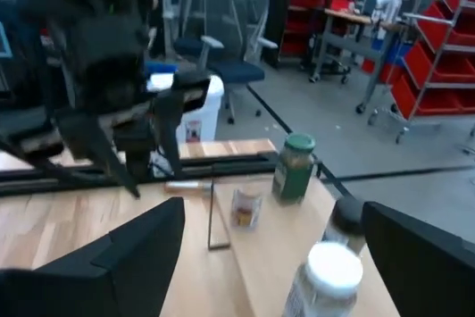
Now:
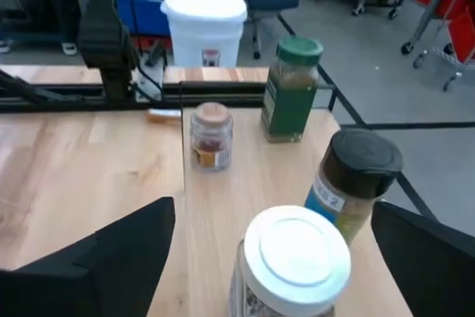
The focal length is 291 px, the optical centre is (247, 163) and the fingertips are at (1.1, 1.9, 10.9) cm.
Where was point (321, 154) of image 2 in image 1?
[324, 211]
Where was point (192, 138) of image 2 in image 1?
[233, 207]
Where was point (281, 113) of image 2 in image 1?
[291, 185]
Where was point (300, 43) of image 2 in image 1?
[300, 139]
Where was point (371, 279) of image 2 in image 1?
[368, 292]
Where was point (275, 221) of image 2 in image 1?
[322, 251]
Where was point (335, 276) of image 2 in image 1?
[355, 274]
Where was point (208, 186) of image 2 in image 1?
[247, 242]
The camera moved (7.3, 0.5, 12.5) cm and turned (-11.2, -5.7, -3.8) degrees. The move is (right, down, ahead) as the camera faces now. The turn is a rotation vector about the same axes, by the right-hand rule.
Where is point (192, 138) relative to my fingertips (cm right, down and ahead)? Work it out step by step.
In image 1: (233, 207)
Lens distortion: small
Corrected for the turn = (233, 207) rotated by (11.2, 5.7, 3.8) degrees = (261, 150)
Shift in x = 261 - 192 = 69 px
Pixels from centre = 261 - 247 = 14 px
Depth = (focal length * move right - pixels from centre * move ahead) / shift = (291 * 7.3 - 14 * 12.5) / 69 = (2124.3 - 175) / 69 = 1949.3 / 69 = 28.3 cm
Right of the camera = (x - centre x) * depth / focal length = (192 - 247) * 28.3 / 291 = -5.3 cm
Down from the camera = (y - centre y) * depth / focal length = (138 - 163) * 28.3 / 291 = -2.4 cm
From the fingertips = (right, down, depth) - fingertips = (-5.3, -2.4, 28.3) - (1.1, 1.9, 10.9) = (-6.4, -4.3, 17.4) cm
Between the fingers? no
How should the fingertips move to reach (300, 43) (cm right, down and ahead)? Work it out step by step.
In image 1: (300, 139)
Lens distortion: small
Corrected for the turn = (300, 139) rotated by (11.2, 5.7, 3.8) degrees = (337, 84)
Shift in y = 84 - 43 = 41 px
Pixels from centre = 84 - 163 = -79 px
Depth = (focal length * move down - pixels from centre * move ahead) / shift = (291 * 0.5 - (-79) * 12.5) / 41 = (145.5 - (-987.5)) / 41 = 1133 / 41 = 27.6 cm
Right of the camera = (x - centre x) * depth / focal length = (300 - 247) * 27.6 / 291 = 5.0 cm
Down from the camera = (y - centre y) * depth / focal length = (43 - 163) * 27.6 / 291 = -11.4 cm
From the fingertips = (right, down, depth) - fingertips = (5.0, -11.4, 27.6) - (1.1, 1.9, 10.9) = (3.9, -13.3, 16.7) cm
Between the fingers? no
